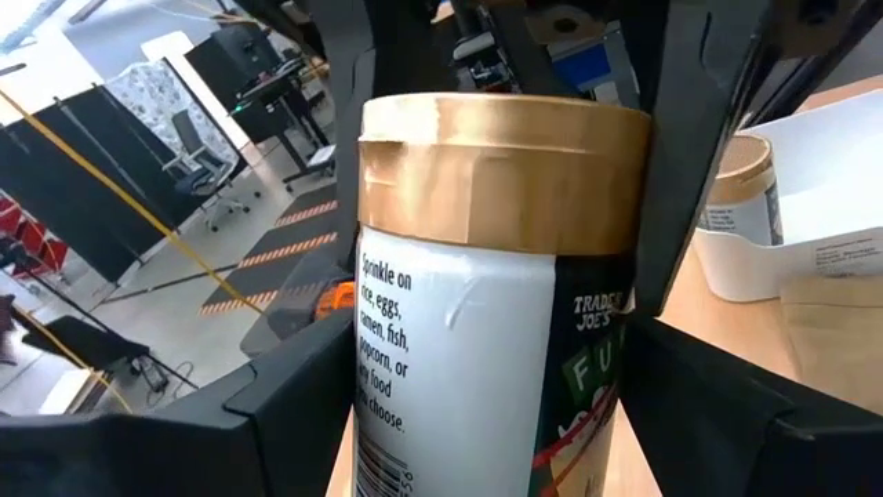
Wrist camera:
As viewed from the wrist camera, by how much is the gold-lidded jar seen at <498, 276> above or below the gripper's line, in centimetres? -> 2.8 up
